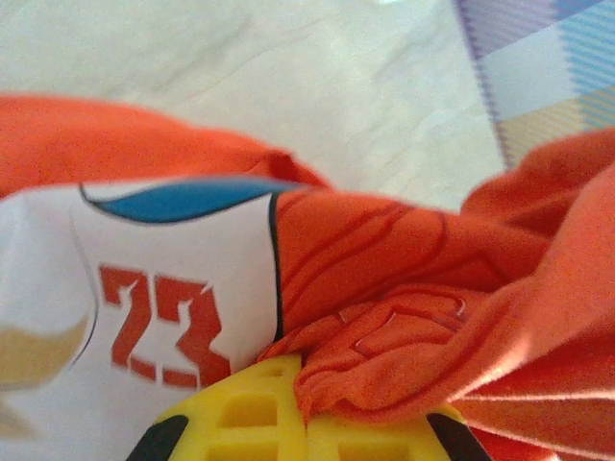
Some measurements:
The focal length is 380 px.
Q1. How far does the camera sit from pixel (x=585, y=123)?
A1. About 44.8 centimeters from the camera.

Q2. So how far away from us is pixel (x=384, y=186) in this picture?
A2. It's roughly 29.7 centimeters from the lens.

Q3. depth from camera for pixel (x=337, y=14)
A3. 28.4 centimeters or so.

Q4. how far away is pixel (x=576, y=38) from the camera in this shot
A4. Looks like 42.1 centimeters.

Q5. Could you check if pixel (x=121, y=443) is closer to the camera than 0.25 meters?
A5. Yes.

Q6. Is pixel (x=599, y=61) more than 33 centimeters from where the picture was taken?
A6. Yes.

